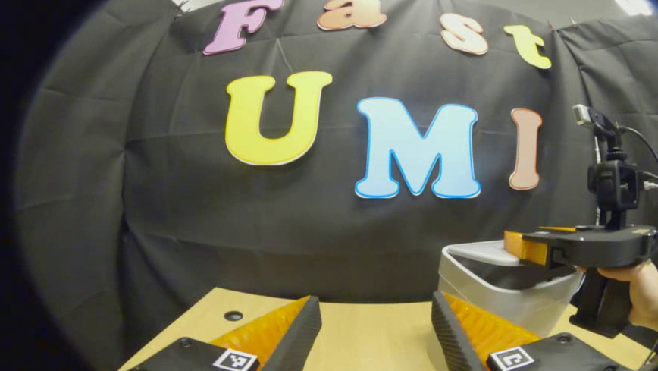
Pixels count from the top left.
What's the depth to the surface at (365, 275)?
approximately 671 millimetres
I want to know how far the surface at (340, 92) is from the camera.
approximately 662 millimetres
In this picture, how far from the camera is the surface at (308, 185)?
approximately 671 millimetres
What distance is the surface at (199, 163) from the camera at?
approximately 691 millimetres
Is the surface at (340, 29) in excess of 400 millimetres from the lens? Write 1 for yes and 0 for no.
1
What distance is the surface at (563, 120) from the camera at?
approximately 557 millimetres
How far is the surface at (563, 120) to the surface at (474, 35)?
approximately 497 millimetres
